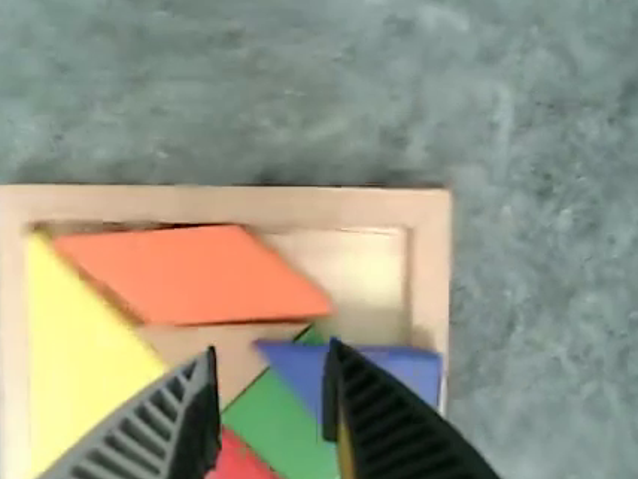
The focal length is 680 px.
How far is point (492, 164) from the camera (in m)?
0.182
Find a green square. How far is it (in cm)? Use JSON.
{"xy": [285, 430], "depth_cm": 17.8}
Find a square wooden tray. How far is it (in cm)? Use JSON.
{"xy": [219, 200], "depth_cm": 18.1}
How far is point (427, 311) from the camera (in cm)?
18.1
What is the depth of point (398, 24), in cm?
18.0
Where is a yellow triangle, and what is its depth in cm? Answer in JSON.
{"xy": [78, 348], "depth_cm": 18.3}
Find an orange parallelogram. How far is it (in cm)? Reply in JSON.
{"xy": [188, 273], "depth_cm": 18.1}
